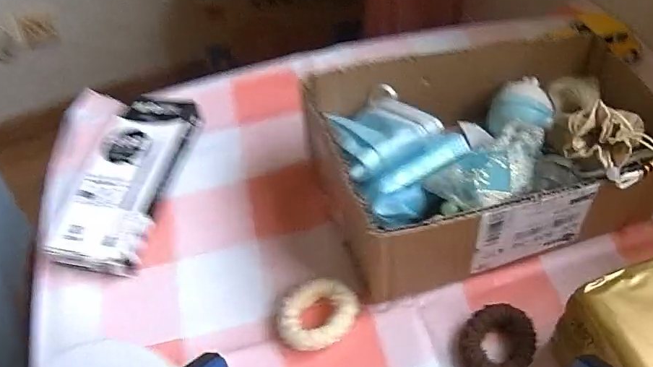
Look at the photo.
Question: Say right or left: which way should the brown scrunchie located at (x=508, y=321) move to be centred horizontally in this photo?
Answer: left

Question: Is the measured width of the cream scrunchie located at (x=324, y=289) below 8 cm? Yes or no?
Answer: Yes.

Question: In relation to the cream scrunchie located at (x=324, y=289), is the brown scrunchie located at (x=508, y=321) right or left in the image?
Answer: right

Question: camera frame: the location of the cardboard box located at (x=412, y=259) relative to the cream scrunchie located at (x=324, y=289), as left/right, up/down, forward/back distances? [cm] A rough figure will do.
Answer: right: 5, then up: 2, then back: 3

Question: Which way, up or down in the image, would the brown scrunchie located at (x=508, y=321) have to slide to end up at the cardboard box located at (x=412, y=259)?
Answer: up

